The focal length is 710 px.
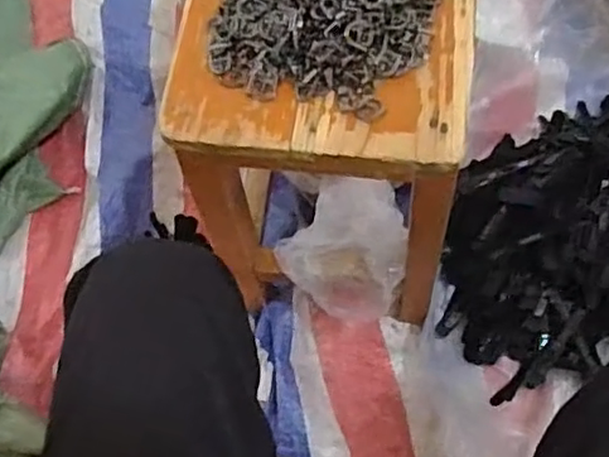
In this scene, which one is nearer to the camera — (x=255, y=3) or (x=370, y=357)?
(x=255, y=3)

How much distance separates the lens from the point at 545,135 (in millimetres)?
918

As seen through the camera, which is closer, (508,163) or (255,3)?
(255,3)

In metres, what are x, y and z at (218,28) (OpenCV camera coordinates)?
(-0.064, -0.149, 0.547)

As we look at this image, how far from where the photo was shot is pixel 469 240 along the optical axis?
32.84 inches

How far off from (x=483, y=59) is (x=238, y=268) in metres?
0.441

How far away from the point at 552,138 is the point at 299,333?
412mm

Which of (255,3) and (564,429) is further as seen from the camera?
(255,3)

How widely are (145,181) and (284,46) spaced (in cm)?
45.0

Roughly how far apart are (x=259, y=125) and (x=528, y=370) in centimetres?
44.9

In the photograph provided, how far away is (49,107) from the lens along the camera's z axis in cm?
91.6

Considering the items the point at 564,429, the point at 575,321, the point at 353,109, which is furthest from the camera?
the point at 575,321

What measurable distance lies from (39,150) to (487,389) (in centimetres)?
66.7

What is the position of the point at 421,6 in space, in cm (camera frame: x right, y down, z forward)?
(9.0, -16.7, 54.7)

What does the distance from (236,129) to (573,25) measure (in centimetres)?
65.2

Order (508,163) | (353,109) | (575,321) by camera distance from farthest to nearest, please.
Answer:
(508,163), (575,321), (353,109)

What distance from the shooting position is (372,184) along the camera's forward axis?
2.463 feet

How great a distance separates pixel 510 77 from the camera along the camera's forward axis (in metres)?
0.919

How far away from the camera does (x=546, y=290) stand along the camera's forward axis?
77.8 cm

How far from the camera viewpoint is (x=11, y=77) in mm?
920

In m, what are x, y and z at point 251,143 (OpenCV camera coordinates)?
(-0.037, -0.060, 0.513)

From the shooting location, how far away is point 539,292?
2.560 feet

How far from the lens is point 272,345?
80.1cm
